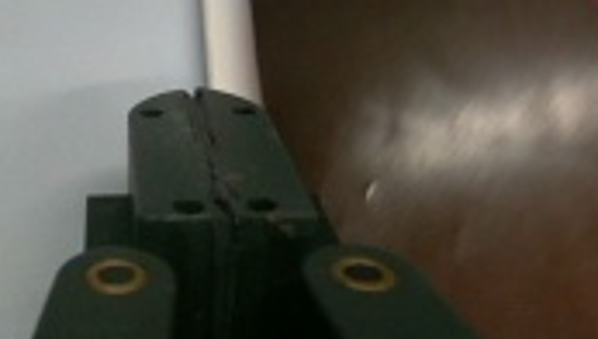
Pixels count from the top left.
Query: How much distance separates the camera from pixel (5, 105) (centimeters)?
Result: approximately 11.0 centimeters
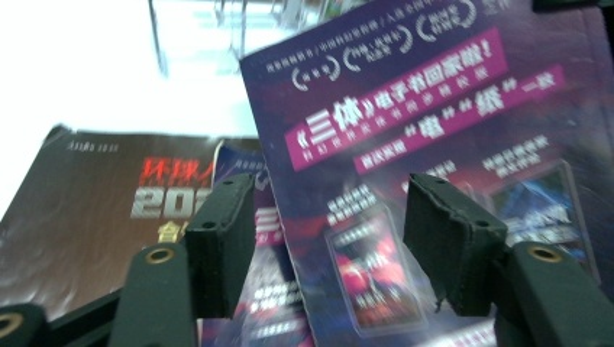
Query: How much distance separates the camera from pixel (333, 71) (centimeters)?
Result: approximately 19.6 centimeters
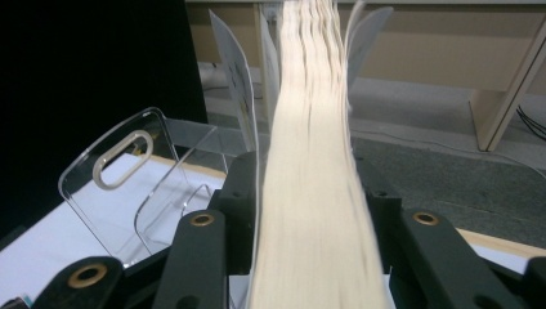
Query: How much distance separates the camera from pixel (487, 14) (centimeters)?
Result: approximately 106.8 centimeters
